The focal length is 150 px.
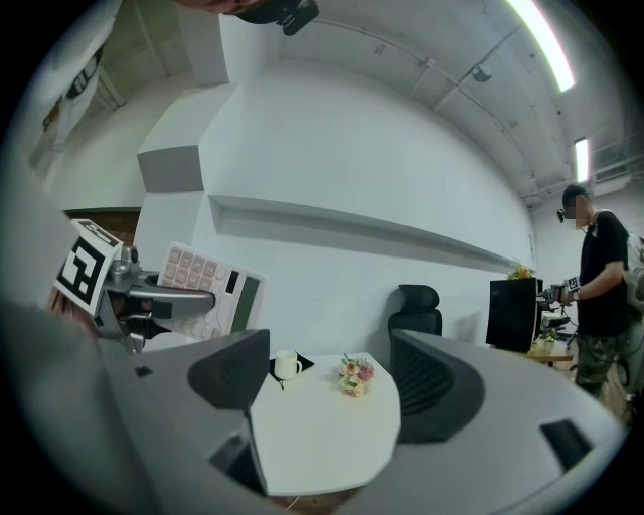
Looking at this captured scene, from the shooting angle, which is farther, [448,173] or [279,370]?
[448,173]

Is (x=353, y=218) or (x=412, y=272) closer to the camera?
(x=353, y=218)

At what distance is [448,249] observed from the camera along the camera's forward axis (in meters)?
1.06

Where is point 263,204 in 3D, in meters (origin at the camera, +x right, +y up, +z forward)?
(-0.301, 0.243, 0.672)

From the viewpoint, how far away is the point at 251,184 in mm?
614

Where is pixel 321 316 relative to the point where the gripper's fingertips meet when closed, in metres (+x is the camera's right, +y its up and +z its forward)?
(-0.019, -0.275, 0.678)

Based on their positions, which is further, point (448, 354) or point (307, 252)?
point (307, 252)

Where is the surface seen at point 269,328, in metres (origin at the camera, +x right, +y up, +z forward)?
(-0.295, -0.378, 0.714)

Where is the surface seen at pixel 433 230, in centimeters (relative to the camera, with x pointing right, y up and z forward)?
(66.4, 15.4, 82.3)

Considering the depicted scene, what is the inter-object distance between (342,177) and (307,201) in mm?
234

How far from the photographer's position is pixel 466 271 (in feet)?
3.64

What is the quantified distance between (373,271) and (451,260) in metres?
0.79

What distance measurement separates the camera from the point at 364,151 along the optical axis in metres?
0.78

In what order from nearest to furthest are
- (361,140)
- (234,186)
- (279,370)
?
(279,370) → (234,186) → (361,140)

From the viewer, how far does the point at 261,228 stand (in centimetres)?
76.2

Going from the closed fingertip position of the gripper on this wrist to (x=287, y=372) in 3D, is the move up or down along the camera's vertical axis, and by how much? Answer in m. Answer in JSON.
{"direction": "down", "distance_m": 0.386}

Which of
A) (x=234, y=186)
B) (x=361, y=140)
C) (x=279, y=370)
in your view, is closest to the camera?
(x=279, y=370)

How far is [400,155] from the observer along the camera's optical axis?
0.84 meters

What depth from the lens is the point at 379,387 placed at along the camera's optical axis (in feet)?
1.50

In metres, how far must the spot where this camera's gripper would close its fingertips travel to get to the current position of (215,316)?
0.16

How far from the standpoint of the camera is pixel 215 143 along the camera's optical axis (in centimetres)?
51.7

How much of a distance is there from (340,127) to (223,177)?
0.73 m

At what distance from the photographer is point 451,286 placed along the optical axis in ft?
3.40

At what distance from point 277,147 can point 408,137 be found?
0.97 meters

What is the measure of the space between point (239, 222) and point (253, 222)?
0.239ft

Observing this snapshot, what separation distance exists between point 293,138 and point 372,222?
63.7 cm

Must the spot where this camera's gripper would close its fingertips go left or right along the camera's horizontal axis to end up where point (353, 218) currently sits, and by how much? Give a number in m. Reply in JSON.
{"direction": "right", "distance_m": 0.151}
